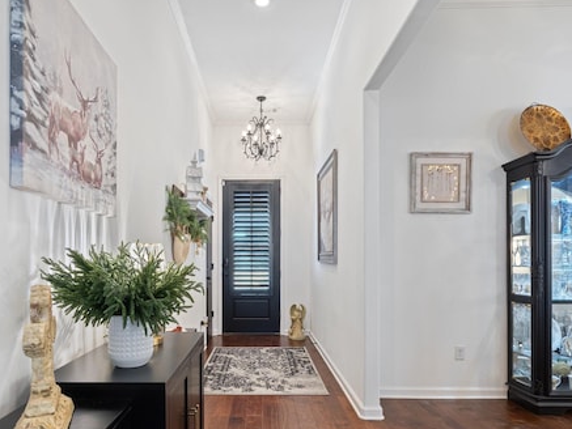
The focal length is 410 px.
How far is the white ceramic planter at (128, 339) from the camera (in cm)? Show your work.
Opposite edges: (127, 318), (127, 368)
Physical span ≈ 17.9 cm
Apparent span = 368 − 318 = 50 px
Distance = focal length × physical span ÷ apparent span = 410 × 17.9 ÷ 50 = 146.8 cm
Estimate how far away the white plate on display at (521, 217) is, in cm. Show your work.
Opposite edges: (520, 204), (520, 235)
Physical span ≈ 24.8 cm
Apparent span = 235 − 204 = 31 px
Distance = focal length × physical span ÷ apparent span = 410 × 24.8 ÷ 31 = 328.0 cm
